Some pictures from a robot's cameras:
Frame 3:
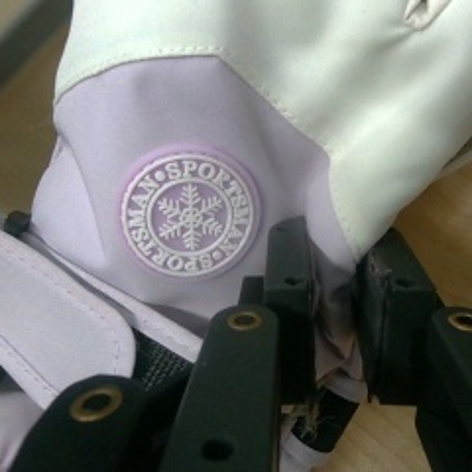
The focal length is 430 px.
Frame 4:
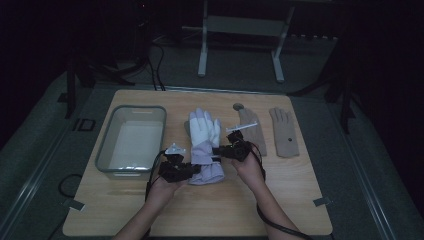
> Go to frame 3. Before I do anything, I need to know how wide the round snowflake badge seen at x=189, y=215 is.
roughly 0.027 metres
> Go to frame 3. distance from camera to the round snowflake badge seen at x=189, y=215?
roughly 0.090 metres
